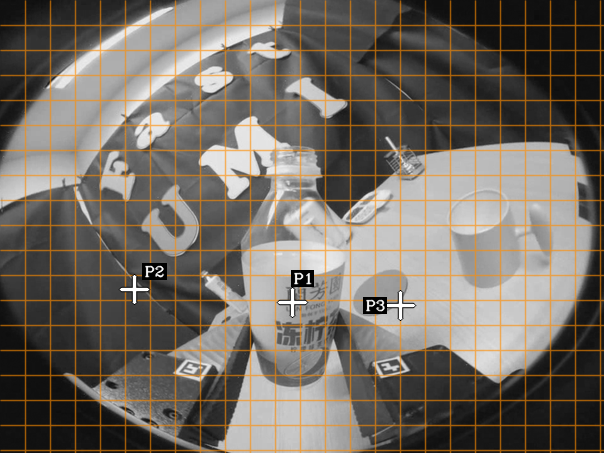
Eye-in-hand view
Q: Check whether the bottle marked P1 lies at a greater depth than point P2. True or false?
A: False.
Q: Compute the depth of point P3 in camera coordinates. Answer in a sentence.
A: Judging by eye, point P3 is 23.0 cm from the camera.
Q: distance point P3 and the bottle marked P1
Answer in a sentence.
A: The segment joining point P3 and the bottle marked P1 has a length of 20.7 cm.
